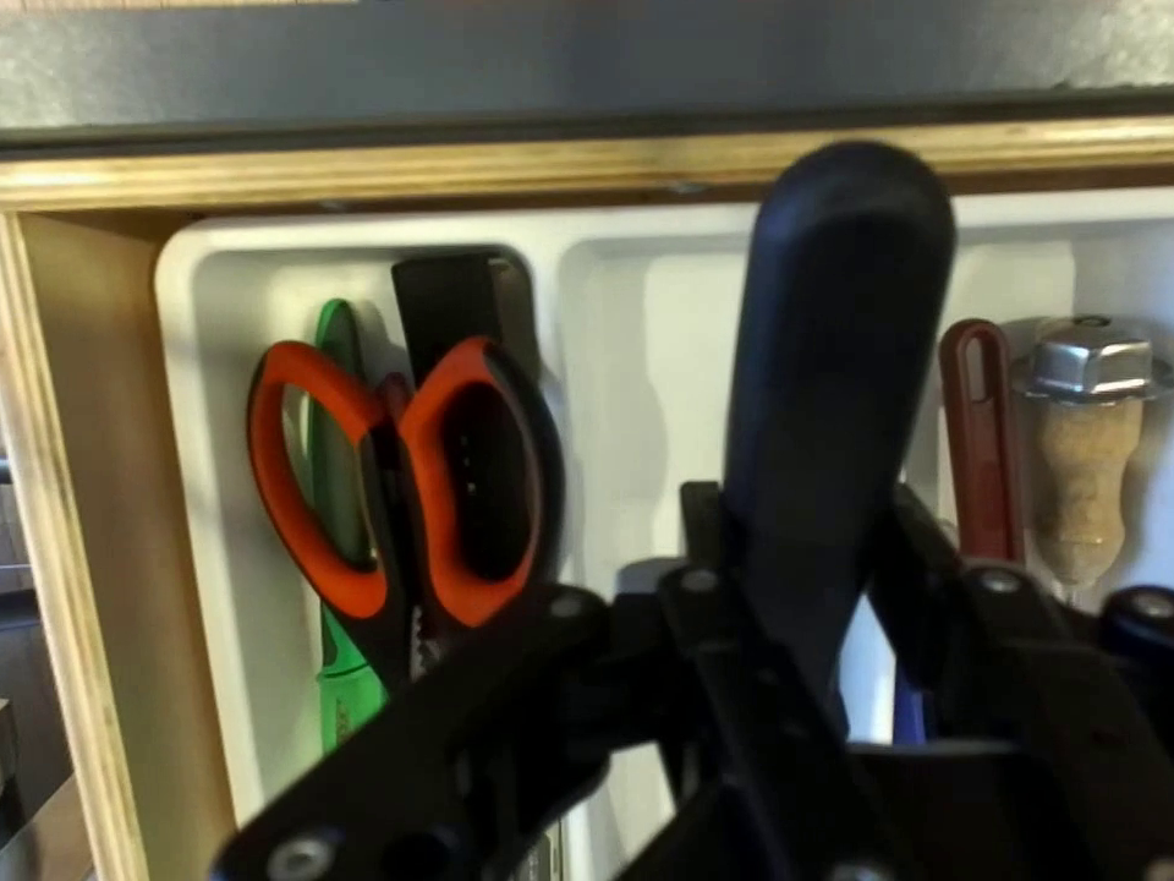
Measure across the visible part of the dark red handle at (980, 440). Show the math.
Actual size ≈ 1.8 cm
Edges: (948, 444), (1010, 438)
Apparent size = √((1010 − 948)² + (444 − 438)²) = 62 px
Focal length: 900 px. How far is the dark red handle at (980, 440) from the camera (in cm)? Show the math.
Depth = focal length × actual size ÷ apparent size = 900 × 1.8 ÷ 62 = 26.1 cm
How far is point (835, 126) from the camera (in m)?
0.18
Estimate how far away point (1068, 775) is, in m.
0.08
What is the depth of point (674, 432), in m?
0.28
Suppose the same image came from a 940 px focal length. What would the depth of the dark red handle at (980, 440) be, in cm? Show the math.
Depth = focal length × actual size ÷ apparent size = 940 × 1.8 ÷ 62 = 27.3 cm
